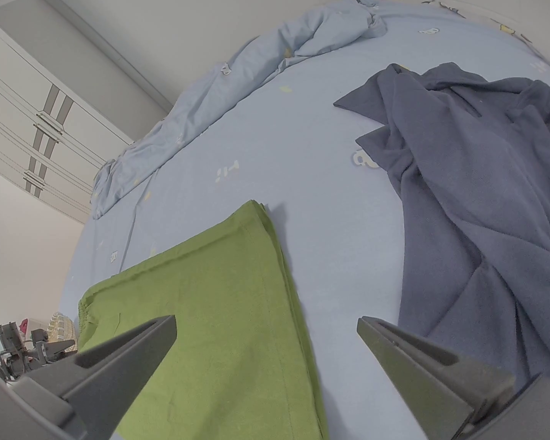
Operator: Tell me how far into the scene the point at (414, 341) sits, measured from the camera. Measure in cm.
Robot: 5.8 cm
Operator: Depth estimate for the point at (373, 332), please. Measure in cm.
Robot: 7.3 cm
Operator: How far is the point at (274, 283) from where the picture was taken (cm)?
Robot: 18.0 cm
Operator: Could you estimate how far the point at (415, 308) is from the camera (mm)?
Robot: 117 mm
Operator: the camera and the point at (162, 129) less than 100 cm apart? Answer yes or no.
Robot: yes
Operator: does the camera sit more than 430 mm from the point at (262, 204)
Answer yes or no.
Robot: no
